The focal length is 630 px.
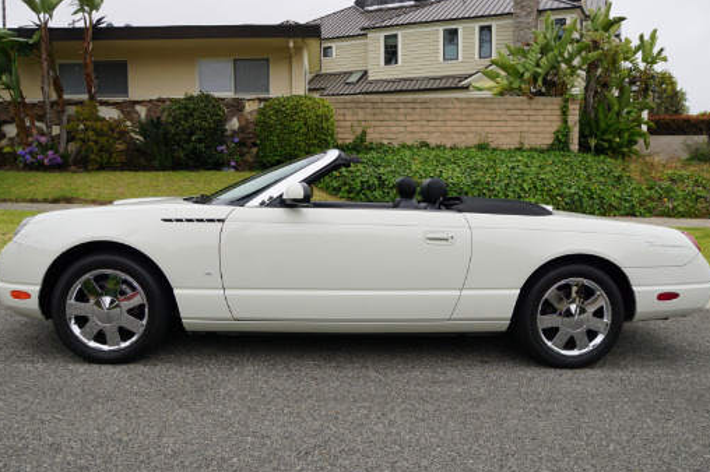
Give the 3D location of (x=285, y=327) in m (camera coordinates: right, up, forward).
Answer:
(-0.46, -0.61, 4.22)

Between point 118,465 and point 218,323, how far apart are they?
1.39 m

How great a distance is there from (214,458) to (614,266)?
3004mm

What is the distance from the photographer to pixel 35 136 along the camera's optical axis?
48.0 feet

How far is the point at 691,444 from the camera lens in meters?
3.25

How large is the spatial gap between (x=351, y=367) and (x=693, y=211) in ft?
36.0

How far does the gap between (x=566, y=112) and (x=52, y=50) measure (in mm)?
12975

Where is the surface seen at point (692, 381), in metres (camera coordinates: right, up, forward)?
(2.26, -0.98, 4.22)

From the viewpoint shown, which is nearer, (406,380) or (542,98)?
(406,380)

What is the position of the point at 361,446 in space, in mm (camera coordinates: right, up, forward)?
(32, -1052, 3164)

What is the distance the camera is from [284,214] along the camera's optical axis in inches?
165

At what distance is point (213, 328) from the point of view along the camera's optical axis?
13.9 feet

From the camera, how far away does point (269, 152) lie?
14.1 m

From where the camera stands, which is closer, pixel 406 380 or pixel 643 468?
pixel 643 468

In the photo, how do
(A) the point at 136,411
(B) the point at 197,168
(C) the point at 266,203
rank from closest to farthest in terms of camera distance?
(A) the point at 136,411
(C) the point at 266,203
(B) the point at 197,168

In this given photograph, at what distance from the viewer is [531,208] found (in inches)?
182

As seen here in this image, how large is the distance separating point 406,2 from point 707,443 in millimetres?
39598

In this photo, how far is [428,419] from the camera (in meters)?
3.51

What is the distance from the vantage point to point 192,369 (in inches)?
167

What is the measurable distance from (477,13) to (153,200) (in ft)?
86.9

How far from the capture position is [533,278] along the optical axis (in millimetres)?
4350

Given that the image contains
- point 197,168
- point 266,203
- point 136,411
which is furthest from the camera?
point 197,168
